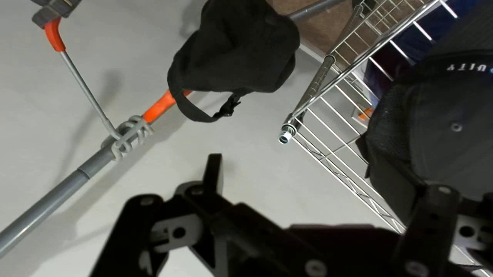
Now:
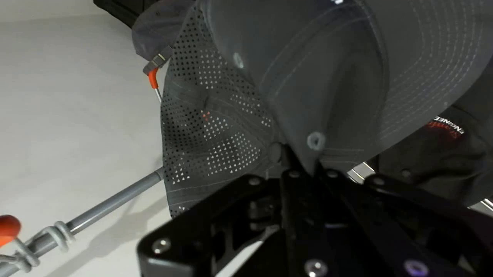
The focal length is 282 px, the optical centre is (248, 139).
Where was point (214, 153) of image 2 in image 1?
out of view
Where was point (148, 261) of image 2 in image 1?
on the gripper
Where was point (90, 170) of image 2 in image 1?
out of view
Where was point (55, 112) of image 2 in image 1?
out of view
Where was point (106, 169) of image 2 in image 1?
out of view
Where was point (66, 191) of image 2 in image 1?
out of view
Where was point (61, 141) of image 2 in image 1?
out of view
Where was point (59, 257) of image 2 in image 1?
out of view
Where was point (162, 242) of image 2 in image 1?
on the gripper
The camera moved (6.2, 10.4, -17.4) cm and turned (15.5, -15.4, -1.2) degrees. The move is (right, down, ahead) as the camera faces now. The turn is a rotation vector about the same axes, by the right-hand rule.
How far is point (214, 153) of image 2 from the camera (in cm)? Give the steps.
Same point in image 1: out of view, so can't triangulate
Estimated depth ≈ 21.7 cm
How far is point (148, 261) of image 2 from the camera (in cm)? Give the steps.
Same point in image 1: it moves with the camera, so can't triangulate
Estimated depth ≈ 8.0 cm
